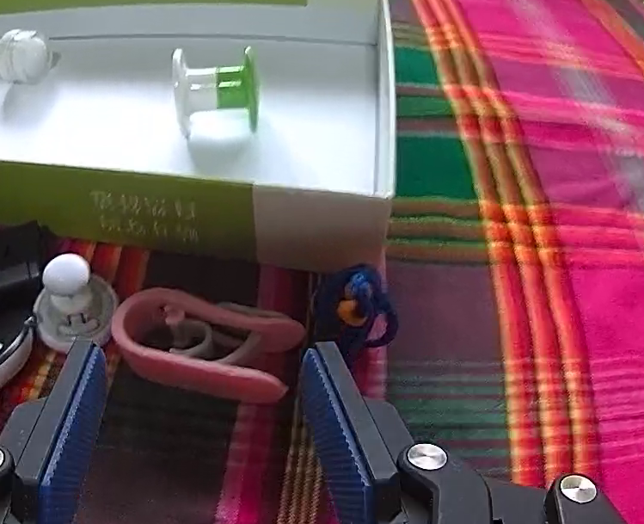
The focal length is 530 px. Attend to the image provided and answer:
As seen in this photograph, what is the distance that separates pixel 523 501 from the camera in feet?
0.264

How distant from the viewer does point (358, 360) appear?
0.491ft

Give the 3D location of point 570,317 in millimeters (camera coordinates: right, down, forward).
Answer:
(83, 19, 160)

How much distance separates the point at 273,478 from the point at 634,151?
211 mm

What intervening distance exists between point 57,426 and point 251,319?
64mm

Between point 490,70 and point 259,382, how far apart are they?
20.2cm

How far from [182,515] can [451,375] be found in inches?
3.23

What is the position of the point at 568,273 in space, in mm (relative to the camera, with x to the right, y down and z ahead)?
(87, 5, 172)

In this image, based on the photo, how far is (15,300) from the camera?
5.45 inches

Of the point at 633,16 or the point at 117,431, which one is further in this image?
the point at 633,16

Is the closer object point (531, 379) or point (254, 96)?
point (531, 379)

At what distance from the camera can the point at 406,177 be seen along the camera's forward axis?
196 mm

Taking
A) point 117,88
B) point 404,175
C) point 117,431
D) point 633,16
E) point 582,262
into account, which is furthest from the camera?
point 633,16

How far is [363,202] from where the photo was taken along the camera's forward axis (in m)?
0.139

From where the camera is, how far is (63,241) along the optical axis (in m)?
0.168

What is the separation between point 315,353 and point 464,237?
86mm

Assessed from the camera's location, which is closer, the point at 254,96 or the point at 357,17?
the point at 254,96

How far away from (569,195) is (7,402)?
0.211 meters

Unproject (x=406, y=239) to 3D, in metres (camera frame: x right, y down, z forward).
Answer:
(0.029, -0.007, 0.177)

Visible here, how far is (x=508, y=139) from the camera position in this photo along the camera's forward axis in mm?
214

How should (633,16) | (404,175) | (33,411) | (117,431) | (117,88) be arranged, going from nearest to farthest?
(33,411) < (117,431) < (404,175) < (117,88) < (633,16)

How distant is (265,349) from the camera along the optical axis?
14.3cm

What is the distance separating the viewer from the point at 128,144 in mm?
201
